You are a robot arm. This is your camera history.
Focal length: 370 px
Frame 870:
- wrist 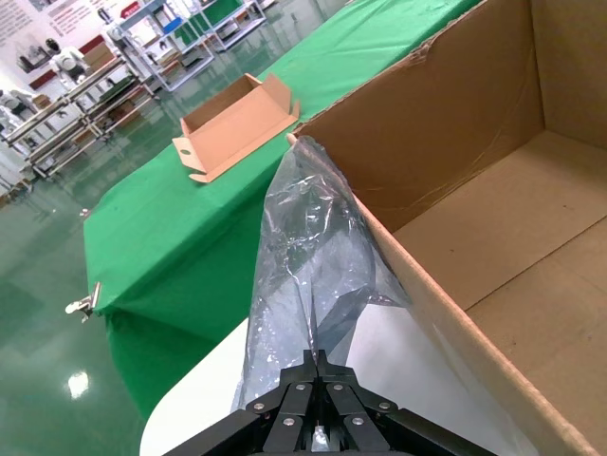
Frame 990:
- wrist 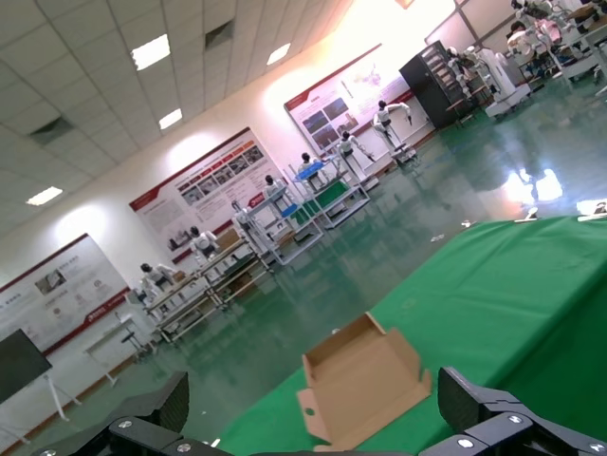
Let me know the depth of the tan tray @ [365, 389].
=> 858 mm
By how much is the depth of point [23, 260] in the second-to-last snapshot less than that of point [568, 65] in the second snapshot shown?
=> 1486 mm
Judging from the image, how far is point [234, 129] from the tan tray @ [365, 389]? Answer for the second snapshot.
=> 8298 mm
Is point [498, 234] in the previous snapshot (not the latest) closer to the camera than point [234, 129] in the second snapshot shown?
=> yes
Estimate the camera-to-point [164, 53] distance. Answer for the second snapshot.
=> 5452 mm
